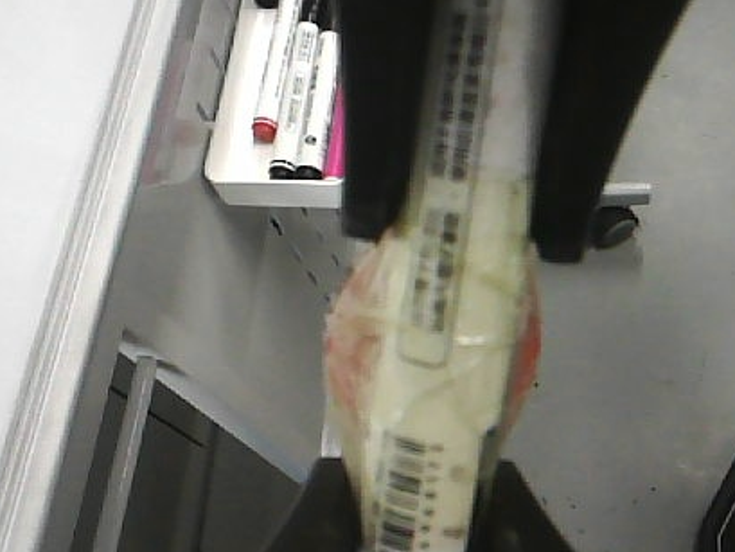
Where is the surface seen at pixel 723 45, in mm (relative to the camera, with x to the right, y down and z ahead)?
(515, -333, 1262)

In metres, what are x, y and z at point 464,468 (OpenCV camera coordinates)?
(0.010, 0.020, 0.093)

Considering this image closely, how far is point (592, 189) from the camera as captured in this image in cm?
9.2

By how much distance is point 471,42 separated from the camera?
0.277ft

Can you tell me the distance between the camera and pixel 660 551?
3.226 feet

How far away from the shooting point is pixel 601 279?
1.147 meters

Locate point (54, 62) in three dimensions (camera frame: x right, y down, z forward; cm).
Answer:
(-11.5, -7.9, 33.7)

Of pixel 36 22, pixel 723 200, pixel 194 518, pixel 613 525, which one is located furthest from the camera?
pixel 723 200

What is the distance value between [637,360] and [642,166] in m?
0.287

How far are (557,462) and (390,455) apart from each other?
39.76 inches

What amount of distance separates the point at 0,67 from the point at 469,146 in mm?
279

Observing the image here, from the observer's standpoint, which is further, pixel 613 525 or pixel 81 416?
pixel 613 525

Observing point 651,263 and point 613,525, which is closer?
point 613,525

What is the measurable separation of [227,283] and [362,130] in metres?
0.440

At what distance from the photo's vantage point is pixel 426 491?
9.3 centimetres

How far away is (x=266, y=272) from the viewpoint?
1.909 feet

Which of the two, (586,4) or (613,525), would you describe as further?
(613,525)

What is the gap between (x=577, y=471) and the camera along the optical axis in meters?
1.044

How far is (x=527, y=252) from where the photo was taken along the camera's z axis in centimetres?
9.2

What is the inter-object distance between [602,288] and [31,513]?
948mm

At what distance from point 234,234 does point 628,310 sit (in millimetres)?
719

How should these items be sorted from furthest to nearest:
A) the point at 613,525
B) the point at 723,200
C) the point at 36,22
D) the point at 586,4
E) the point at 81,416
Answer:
the point at 723,200, the point at 613,525, the point at 36,22, the point at 81,416, the point at 586,4

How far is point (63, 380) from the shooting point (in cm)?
30.6
